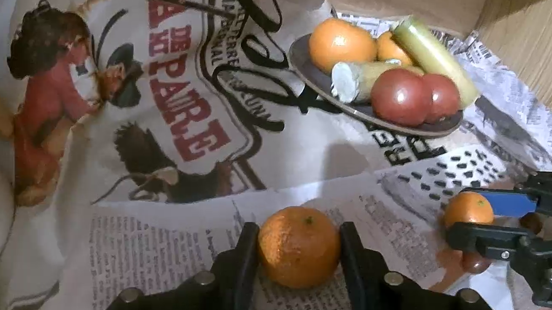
1. Would the red fruit seen at (399,96) get closer to the centre if the camera's view shifted left?
no
2. Which wording, farther from or closer to, turns 'the red fruit seen at (399,96) is ___ the lens than the orange seen at (299,240)' into an incorrect statement?
closer to
3. If this photo were rotated 90 degrees clockwise, would the orange seen at (299,240) end up below or above the red fruit seen at (399,96)?
above
4. Scanning this photo from top to bottom, which of the orange seen at (299,240) or the red fruit seen at (399,96) do you reach last?
the orange
